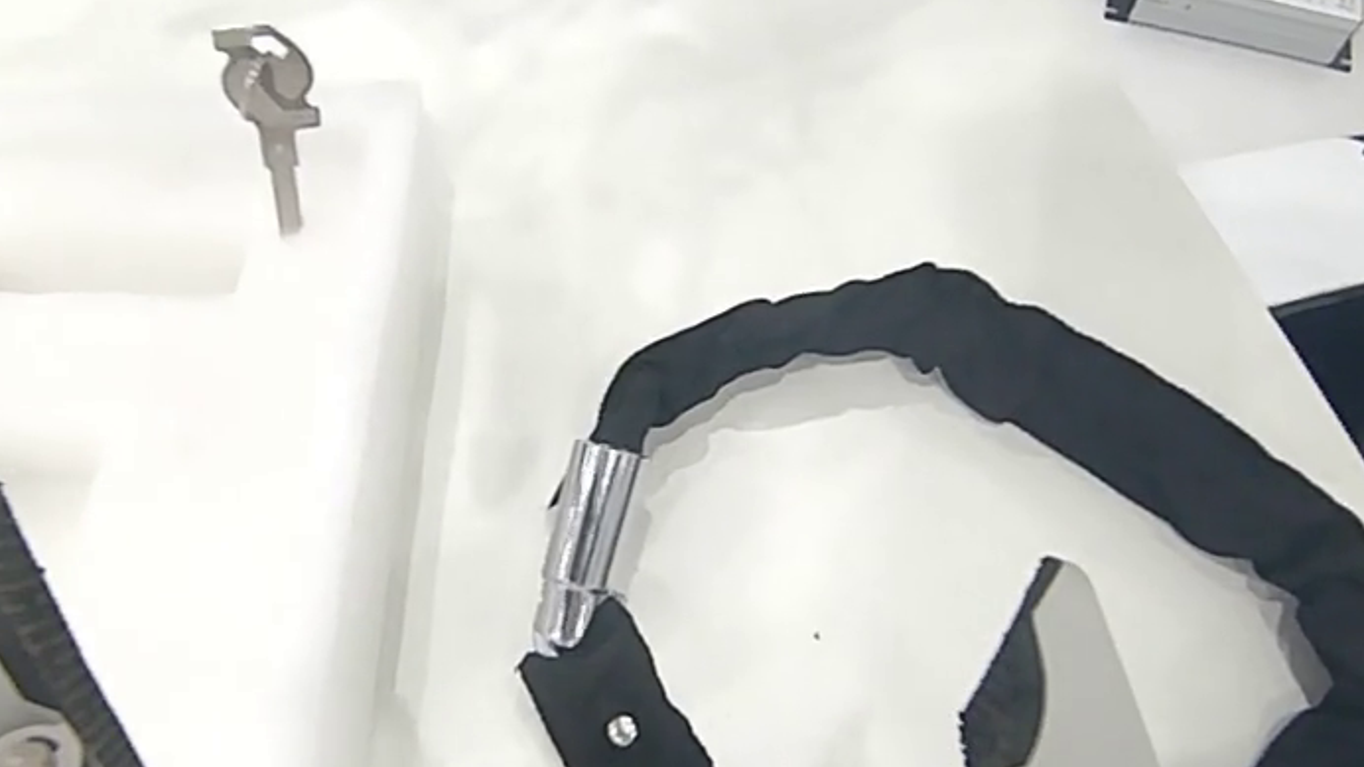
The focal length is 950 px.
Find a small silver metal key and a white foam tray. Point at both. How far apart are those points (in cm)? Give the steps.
Small silver metal key: pixel (261, 66), depth ≈ 24.3 cm
White foam tray: pixel (60, 296), depth ≈ 26.6 cm
Gap across the image ≈ 8.4 cm
Depth gap = 26.6 - 24.3 = 2.3 cm
Straight-line distance = √(gap across the image² + depth gap²) = √(8.4² + 2.3²) = 8.7 cm
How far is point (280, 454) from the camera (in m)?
0.238
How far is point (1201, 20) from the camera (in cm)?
108.3
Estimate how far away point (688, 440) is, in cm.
27.5
